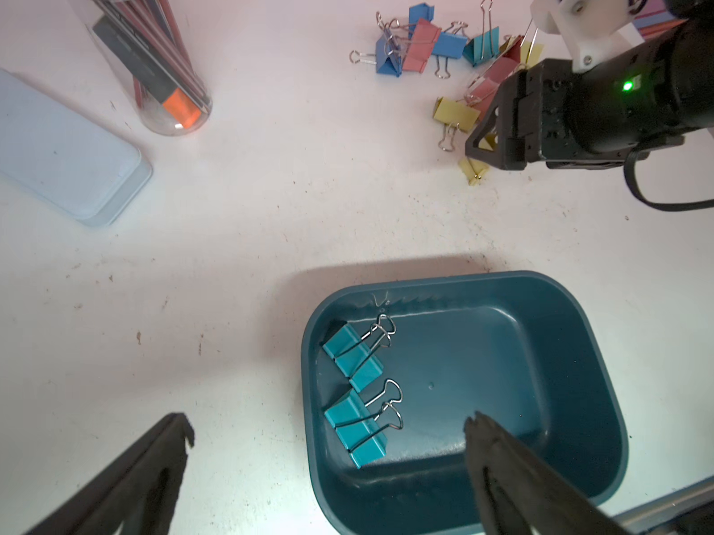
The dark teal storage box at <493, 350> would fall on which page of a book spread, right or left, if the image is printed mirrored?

left

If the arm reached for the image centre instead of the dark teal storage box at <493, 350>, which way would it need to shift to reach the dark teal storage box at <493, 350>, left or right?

right

